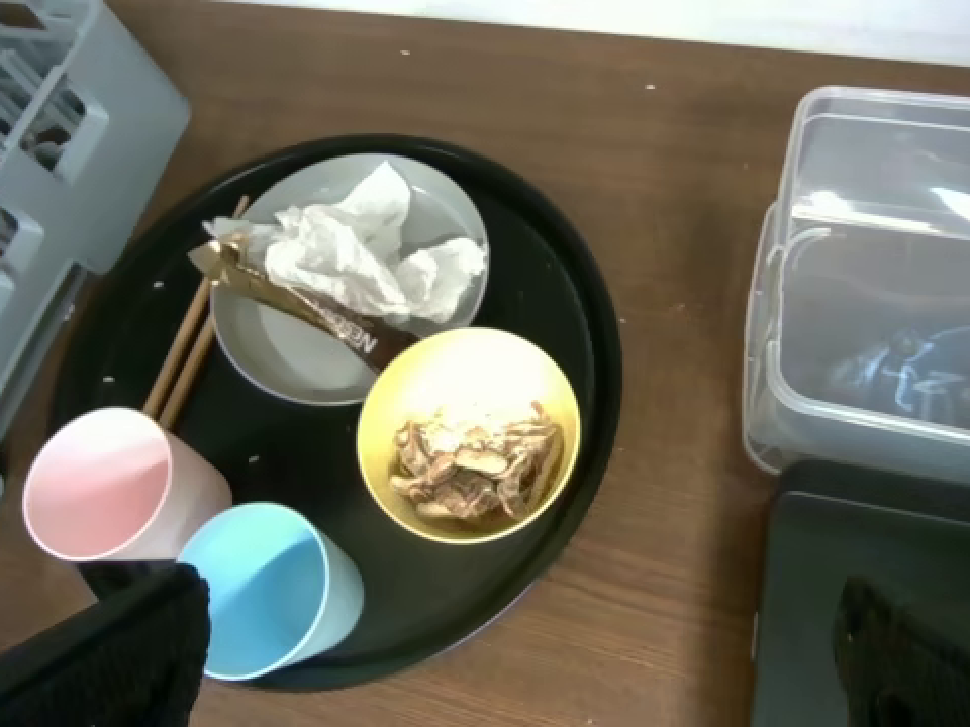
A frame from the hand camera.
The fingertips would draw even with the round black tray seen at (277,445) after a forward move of 279 millimetres.
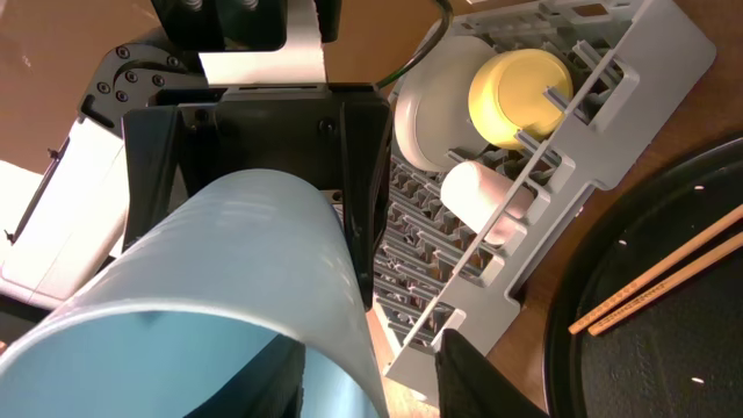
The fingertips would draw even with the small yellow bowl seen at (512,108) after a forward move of 356 millimetres.
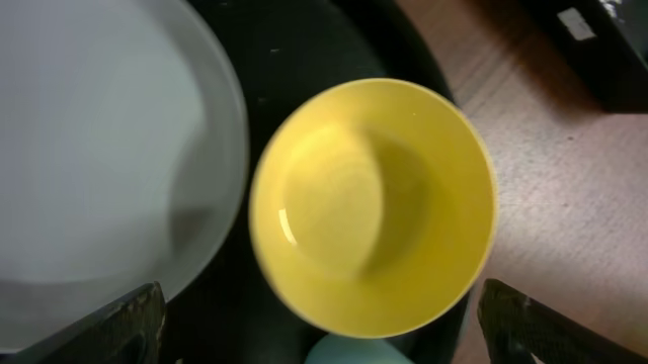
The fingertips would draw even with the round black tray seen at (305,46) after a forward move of 134 millimetres.
